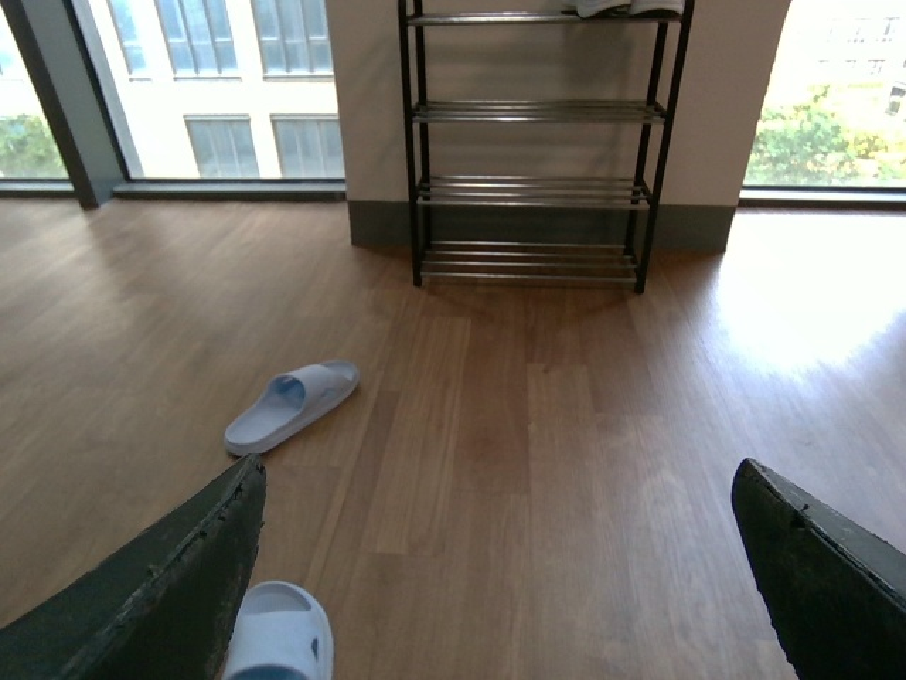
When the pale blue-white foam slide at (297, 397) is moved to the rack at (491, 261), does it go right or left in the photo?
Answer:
right
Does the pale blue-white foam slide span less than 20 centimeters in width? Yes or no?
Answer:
yes
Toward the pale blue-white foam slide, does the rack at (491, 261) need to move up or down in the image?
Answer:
down
